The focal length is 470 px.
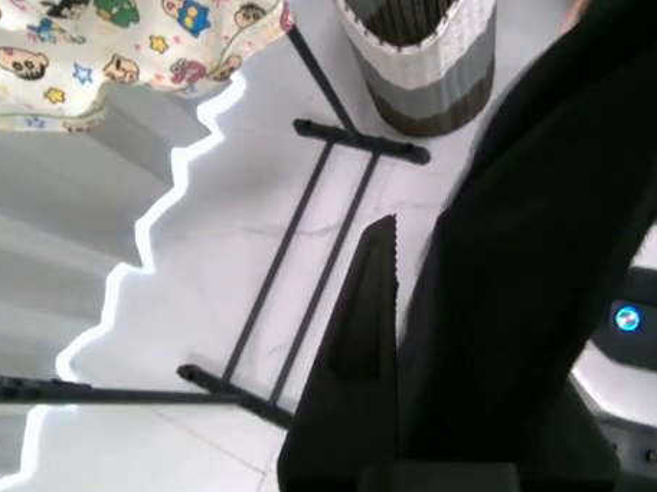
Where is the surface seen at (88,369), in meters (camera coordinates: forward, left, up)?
(1.294, 0.625, -0.324)

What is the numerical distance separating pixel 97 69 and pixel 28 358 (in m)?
1.00

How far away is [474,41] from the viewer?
2.920 feet

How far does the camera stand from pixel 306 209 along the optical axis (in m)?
1.25

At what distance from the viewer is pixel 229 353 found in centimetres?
118.7

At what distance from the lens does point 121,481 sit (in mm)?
1149

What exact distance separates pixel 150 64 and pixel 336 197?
66.0 cm

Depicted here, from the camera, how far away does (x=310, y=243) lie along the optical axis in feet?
3.99

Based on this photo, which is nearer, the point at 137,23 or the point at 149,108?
the point at 137,23

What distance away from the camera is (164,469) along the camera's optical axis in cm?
112.8

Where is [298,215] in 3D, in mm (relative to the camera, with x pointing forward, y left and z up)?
(1250, 74, 82)

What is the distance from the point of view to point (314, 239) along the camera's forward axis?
1215 mm

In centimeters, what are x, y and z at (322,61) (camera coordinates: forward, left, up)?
(136.0, 1.5, 53.5)

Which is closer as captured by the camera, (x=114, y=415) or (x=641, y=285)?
(x=641, y=285)

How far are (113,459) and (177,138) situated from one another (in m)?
0.88

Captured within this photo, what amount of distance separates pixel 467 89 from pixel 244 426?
923 millimetres

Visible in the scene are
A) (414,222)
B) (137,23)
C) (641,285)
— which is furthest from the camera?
(414,222)

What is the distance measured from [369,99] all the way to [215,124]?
471 millimetres

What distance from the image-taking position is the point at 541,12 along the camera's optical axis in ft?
3.88

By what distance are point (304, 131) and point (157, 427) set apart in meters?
0.85

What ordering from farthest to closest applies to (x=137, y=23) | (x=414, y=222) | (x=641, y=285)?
(x=414, y=222), (x=137, y=23), (x=641, y=285)

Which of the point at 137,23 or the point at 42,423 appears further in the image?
the point at 42,423

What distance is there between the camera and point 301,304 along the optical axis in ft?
3.83
